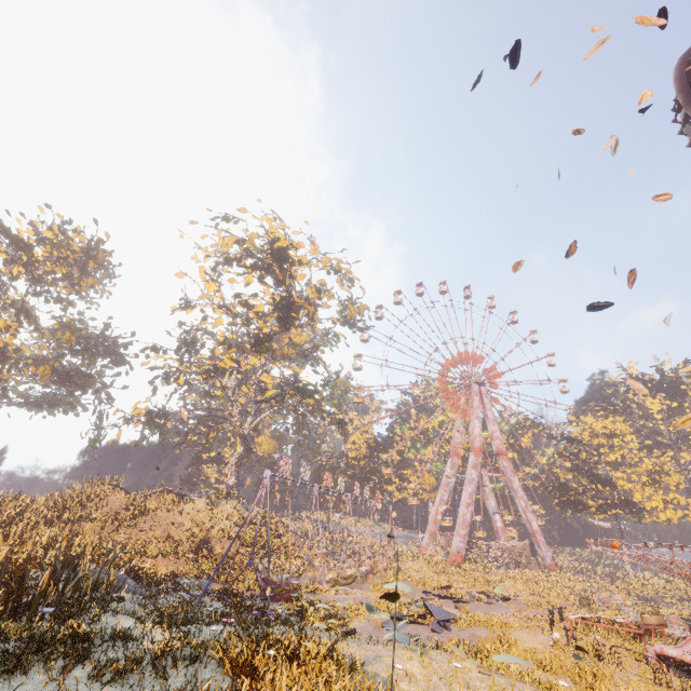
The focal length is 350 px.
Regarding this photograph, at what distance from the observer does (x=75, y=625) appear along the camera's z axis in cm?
792

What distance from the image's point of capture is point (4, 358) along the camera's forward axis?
31.7m

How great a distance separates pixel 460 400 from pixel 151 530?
1835 inches

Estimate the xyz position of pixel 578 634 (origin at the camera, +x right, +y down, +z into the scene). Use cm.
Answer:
(1087, 1349, 1614)

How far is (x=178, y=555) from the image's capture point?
79.1ft

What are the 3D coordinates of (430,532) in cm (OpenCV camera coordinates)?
(1261, 2787, 5141)

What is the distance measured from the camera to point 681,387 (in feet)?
161

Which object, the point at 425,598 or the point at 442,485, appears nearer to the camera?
the point at 425,598

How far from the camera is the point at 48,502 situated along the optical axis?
1005 inches

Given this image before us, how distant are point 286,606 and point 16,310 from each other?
108ft

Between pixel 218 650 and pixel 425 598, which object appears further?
pixel 425 598

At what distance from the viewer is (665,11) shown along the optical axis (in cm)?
493

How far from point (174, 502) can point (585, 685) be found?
2787cm

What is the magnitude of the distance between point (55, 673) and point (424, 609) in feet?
58.4

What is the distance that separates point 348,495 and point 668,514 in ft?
124

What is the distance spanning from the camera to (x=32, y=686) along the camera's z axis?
224 inches

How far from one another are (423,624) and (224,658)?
12.9m

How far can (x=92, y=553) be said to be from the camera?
64.8 feet

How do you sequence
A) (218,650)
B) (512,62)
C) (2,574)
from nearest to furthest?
(512,62) → (218,650) → (2,574)

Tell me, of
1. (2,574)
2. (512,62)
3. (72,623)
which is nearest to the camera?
(512,62)

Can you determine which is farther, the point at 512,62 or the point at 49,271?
the point at 49,271

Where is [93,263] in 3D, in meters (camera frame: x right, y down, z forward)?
(-29.35, -9.49, 40.22)
